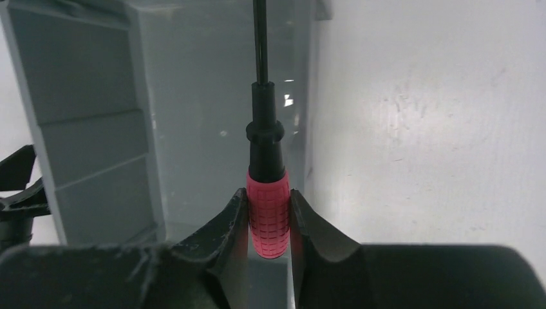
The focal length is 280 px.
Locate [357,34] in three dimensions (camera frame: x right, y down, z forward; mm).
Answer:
(99, -145, 328)

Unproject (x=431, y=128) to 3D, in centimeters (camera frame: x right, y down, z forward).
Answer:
(19.2, -3.5, 33.6)

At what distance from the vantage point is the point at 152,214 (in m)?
0.459

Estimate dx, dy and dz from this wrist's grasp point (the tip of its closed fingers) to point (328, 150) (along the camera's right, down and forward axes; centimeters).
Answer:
(7.5, -2.7, 22.8)

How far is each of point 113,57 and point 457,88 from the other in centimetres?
42.7

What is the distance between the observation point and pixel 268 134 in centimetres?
12.0

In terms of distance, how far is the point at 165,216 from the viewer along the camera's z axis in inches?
18.96

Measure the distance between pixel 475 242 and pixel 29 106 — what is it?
53.9cm

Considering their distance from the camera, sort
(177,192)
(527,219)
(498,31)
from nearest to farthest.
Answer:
(498,31) < (527,219) < (177,192)

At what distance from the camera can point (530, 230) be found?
1.112 feet

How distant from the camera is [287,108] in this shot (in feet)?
1.222

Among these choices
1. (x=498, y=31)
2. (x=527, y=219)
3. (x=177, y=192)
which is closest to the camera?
(x=498, y=31)

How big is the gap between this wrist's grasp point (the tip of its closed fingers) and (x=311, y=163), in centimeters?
24.5

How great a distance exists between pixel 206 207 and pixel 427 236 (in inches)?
12.99

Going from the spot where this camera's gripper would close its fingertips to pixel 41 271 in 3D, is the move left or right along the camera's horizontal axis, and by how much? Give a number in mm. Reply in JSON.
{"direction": "left", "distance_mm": 26}

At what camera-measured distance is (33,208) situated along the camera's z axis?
380mm

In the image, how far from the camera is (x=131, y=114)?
39.8 cm

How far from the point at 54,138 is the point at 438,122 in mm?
436

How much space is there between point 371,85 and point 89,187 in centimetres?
37.0

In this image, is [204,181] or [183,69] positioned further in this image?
[204,181]

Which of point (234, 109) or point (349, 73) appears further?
point (234, 109)

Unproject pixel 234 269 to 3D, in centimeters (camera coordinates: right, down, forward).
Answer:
(-0.8, 2.4, 5.9)

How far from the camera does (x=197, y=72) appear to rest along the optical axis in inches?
15.37

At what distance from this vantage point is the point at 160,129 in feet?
1.424

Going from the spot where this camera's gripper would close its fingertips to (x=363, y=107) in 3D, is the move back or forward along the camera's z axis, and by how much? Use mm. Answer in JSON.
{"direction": "forward", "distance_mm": 200}

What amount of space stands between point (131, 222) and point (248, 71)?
0.282 meters

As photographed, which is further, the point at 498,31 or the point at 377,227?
the point at 377,227
